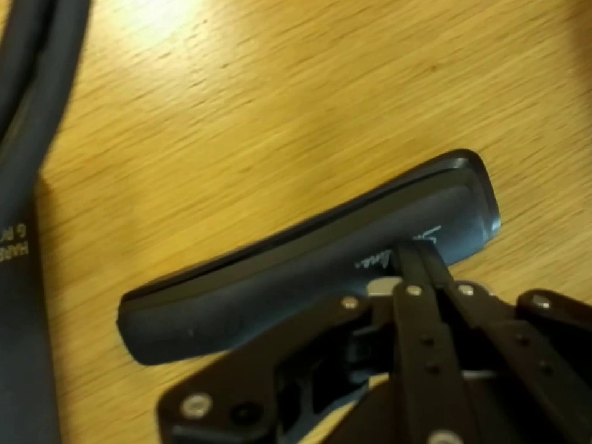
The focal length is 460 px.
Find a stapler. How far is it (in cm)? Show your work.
Location: (300, 268)
Edges: (128, 349), (493, 189)
Apparent size = √((493 - 128)² + (349 - 189)²) = 399 px
Actual size ≈ 15.5 cm
Distance from the camera = focal length × actual size / apparent size = 460 × 15.5 / 399 = 17.9 cm
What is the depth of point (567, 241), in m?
0.218
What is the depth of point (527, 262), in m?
0.219
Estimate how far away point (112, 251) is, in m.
0.206
